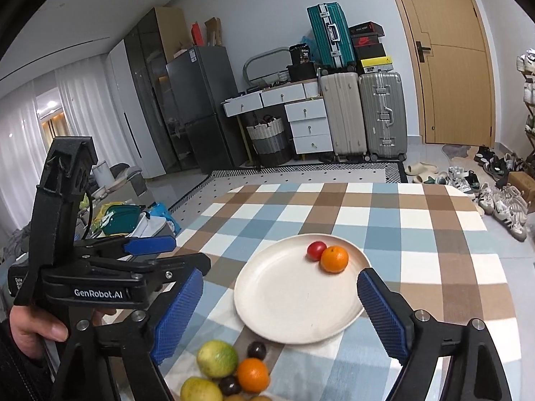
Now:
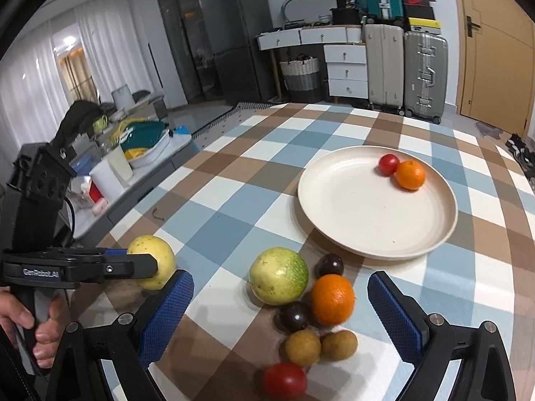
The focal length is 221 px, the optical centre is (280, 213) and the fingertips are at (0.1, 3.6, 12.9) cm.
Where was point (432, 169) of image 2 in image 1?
[356, 248]
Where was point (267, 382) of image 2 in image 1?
out of view
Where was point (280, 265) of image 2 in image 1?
[212, 354]
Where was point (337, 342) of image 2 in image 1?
out of view
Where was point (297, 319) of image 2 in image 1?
[230, 387]
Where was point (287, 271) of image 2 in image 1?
[217, 358]
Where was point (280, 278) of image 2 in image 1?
[213, 362]
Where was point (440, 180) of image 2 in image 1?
[363, 258]
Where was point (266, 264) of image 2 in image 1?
[203, 353]
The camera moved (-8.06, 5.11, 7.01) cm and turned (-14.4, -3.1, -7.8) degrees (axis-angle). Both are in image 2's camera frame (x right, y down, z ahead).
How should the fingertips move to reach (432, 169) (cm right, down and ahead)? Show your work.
Match in image 1: (356, 248)
Lens distortion: too large to triangulate
Estimated depth ≈ 24.9 cm
Right of the camera ≈ 21.2 cm
Down from the camera ≈ -6.1 cm
Offset = (right, down, depth) - fingertips = (21.2, -6.1, 24.9) - (0.1, 3.6, 12.9) = (21.1, -9.7, 12.0) cm
Is that point where the fingertips would close? no
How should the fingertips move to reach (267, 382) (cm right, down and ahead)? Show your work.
Match in image 1: out of view, so can't triangulate
Estimated depth ≈ 12.0 cm
Right of the camera ≈ -0.9 cm
Down from the camera ≈ 11.9 cm
Offset = (right, down, depth) - fingertips = (-0.9, 11.9, 12.0) - (0.1, 3.6, 12.9) = (-1.0, 8.3, -0.9) cm
Is that point where the fingertips would close? no
